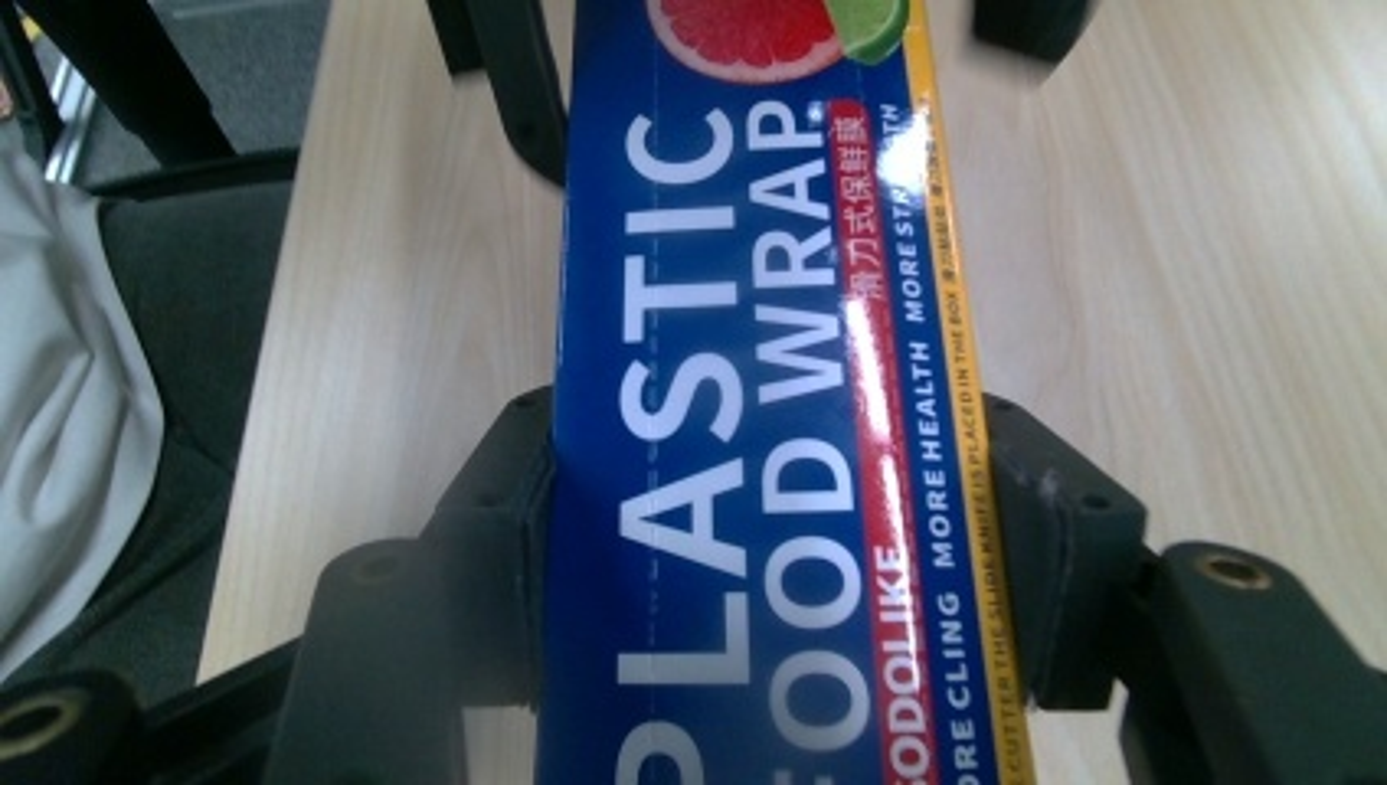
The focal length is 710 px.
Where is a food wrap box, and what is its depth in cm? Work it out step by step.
Location: (776, 629)
Endpoints: (557, 392), (979, 392)
Size in pixels = 979 − 557 = 422 px
Physical size ≈ 4.3 cm
Distance from the camera = focal length × physical size / size in pixels = 710 × 4.3 / 422 = 7.2 cm
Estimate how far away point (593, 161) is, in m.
0.081
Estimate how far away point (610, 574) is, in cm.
6.9
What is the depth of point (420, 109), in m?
0.266
